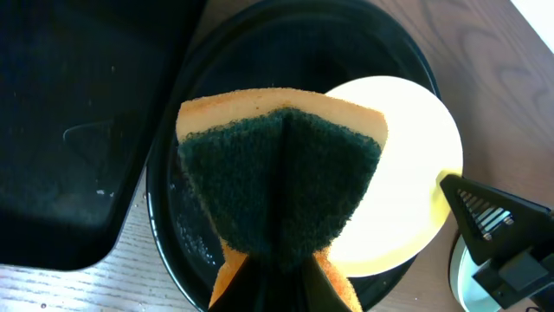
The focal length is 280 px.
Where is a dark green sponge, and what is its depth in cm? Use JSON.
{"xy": [280, 167], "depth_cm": 6.7}
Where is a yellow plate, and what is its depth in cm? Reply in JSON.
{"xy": [395, 224], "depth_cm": 29.0}
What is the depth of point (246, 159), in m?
0.064
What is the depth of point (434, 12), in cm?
36.5
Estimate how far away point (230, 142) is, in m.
0.061
